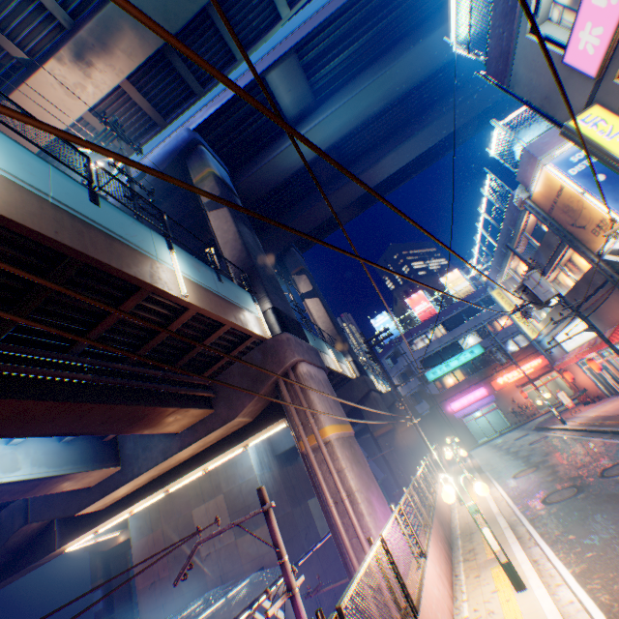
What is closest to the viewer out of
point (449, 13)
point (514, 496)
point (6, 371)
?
point (6, 371)

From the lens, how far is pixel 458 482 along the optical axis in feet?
65.9

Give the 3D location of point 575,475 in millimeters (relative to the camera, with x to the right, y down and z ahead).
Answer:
(10116, 6297, 11750)

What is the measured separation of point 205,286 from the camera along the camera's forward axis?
10766 mm

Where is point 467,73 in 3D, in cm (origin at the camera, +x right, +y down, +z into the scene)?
(1320, -1965, 2583)

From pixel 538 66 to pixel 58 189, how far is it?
13.5 m

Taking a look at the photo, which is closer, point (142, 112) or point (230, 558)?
point (142, 112)

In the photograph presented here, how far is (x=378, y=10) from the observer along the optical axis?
65.5 ft

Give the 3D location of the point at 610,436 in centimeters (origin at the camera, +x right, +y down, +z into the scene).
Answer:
(1376, 581, 1413)

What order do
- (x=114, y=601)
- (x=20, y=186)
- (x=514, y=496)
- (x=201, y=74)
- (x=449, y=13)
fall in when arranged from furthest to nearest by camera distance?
(x=114, y=601) > (x=449, y=13) > (x=201, y=74) > (x=514, y=496) > (x=20, y=186)

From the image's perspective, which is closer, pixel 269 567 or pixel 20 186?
pixel 20 186

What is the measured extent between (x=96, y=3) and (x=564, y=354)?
36.3 meters

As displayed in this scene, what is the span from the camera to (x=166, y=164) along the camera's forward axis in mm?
20359

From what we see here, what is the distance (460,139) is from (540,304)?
2371 centimetres

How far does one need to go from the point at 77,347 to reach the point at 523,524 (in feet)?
47.7

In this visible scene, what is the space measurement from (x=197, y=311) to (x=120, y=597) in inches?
1427

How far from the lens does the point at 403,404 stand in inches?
674

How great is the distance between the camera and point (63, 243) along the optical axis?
621cm

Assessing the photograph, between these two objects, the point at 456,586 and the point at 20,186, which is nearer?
the point at 20,186

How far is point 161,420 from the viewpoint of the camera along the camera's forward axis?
461 inches

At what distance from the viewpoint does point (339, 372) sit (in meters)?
22.4

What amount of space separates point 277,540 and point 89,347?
7347mm

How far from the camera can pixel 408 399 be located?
1673 inches
